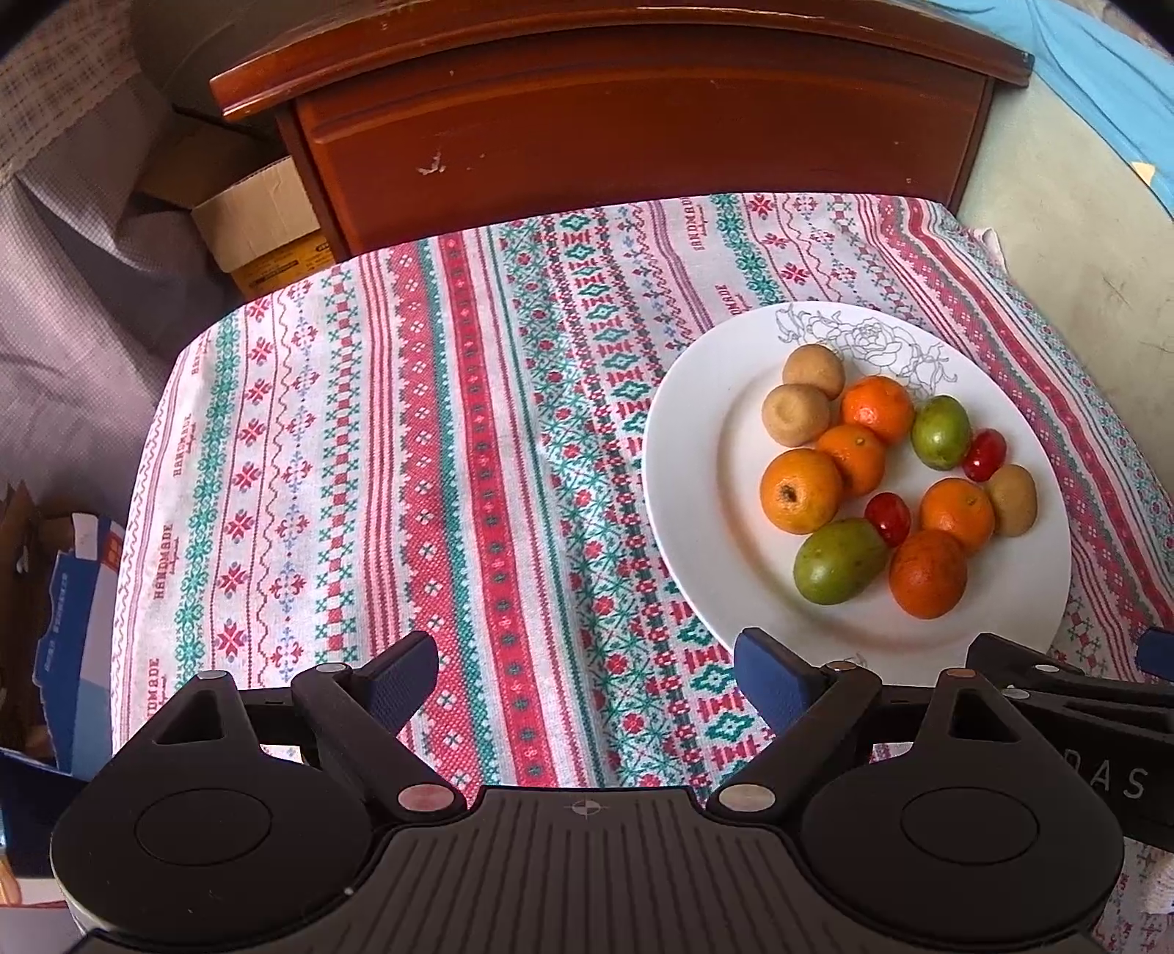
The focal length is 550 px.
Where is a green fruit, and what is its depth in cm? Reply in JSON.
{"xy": [841, 558], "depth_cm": 17.2}
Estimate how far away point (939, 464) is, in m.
0.20
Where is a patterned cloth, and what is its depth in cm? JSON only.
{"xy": [401, 442], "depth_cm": 24.3}
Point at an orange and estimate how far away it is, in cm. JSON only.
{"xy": [800, 488], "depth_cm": 18.3}
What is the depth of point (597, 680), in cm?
18.7
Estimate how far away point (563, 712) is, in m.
0.18
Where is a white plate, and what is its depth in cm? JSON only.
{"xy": [706, 445], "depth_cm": 21.9}
